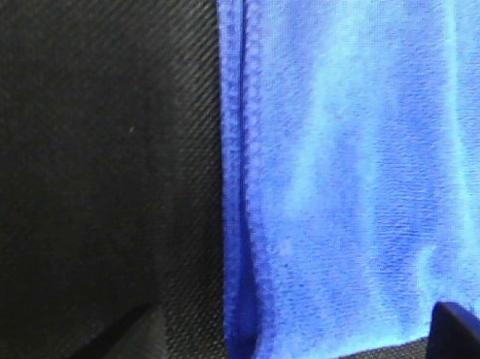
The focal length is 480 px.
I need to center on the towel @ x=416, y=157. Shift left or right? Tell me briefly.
Right, no doubt.
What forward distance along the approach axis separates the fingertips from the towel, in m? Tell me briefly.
Around 0.067 meters forward.
